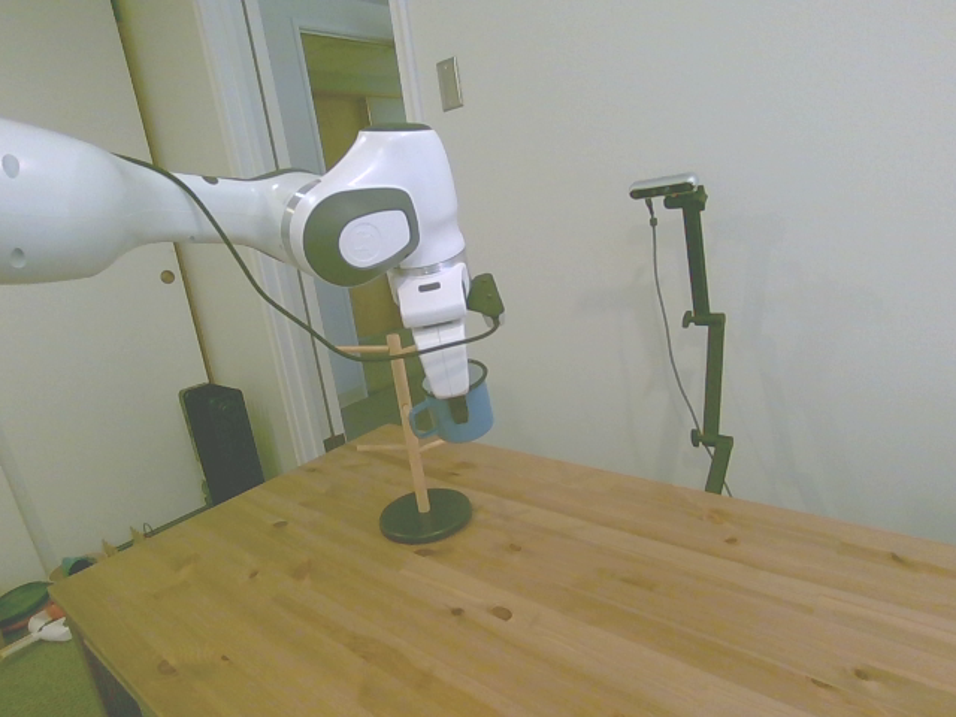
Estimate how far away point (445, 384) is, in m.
0.584
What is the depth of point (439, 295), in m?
0.571
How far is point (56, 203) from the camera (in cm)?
37.4
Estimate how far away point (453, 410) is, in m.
0.709
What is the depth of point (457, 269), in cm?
59.6
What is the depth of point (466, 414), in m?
0.717
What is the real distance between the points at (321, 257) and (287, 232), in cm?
4.5
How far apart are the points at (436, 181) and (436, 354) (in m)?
0.163
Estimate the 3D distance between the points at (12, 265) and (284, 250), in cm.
20.8
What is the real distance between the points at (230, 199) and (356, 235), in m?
0.143
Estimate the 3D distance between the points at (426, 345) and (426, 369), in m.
0.024
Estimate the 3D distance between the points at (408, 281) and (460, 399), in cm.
17.4
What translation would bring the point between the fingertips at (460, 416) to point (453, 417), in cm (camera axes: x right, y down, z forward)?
-0.9, 0.1, -1.1
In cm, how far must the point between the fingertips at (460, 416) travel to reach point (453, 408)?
2.5
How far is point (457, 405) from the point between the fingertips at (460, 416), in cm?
2.7
